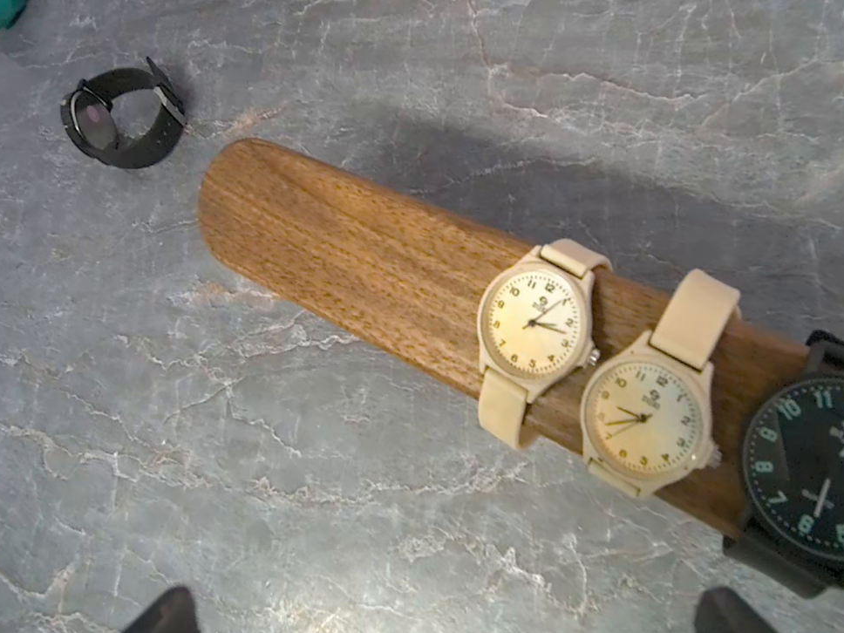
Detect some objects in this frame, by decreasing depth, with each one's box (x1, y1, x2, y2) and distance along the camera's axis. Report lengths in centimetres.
- black wristwatch: [61, 58, 186, 169]; 36.6 cm
- beige wristwatch: [478, 240, 609, 449]; 16.2 cm
- beige wristwatch: [580, 270, 739, 496]; 14.8 cm

